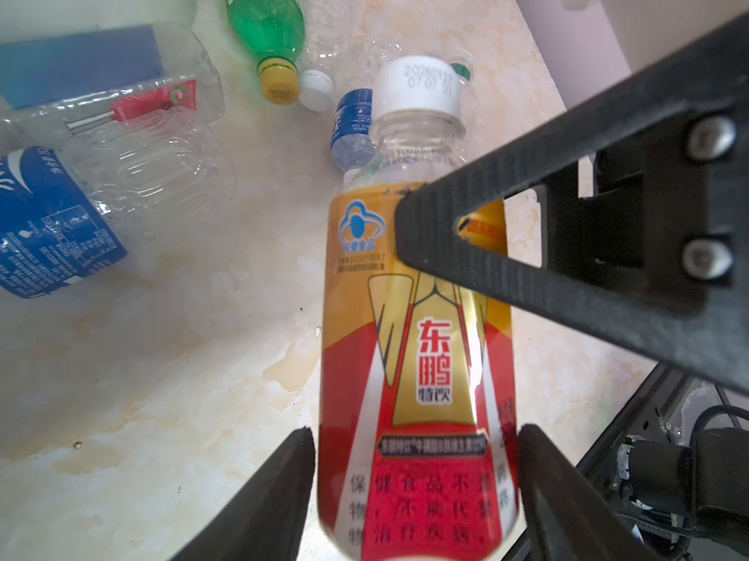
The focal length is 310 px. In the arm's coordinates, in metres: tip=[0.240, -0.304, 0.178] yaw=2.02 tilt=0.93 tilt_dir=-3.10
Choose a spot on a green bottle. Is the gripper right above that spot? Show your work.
Green bottle: pixel (268, 22)
Going straight down, the gripper lands at: (410, 448)
Error right in the image ≈ -0.070 m
Error up in the image ≈ 0.281 m
Image right, in the arm's axes = (cos(yaw), sin(yaw)) = (cos(2.02), sin(2.02)) = (-0.434, 0.901)
Image up, in the arm's axes = (-sin(yaw), cos(yaw)) = (-0.901, -0.434)
Move = error right × image right + error up × image up = -0.070 × (-0.434, 0.901) + 0.281 × (-0.901, -0.434) = (-0.223, -0.185) m
Goal = tip + move = (0.240, -0.304) + (-0.223, -0.185) = (0.017, -0.489) m
Length of the move = √((-0.223)² + (-0.185)²) = 0.290 m
Lined up (within 0.02 m)? 0.290 ≥ 0.02, so no
